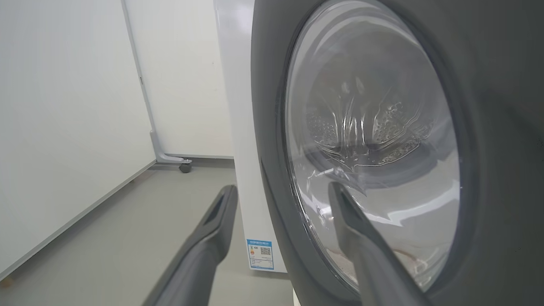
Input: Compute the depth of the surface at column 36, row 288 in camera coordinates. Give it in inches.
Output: 25.1
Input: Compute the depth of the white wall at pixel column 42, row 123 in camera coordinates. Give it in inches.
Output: 26.7
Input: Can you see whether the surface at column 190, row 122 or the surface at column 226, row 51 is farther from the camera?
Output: surface at column 190, row 122
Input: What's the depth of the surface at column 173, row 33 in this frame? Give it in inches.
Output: 39.2
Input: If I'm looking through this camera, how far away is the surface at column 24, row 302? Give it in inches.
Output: 23.5
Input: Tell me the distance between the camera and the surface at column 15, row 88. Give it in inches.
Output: 23.7
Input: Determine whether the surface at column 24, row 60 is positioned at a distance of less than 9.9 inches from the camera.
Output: no
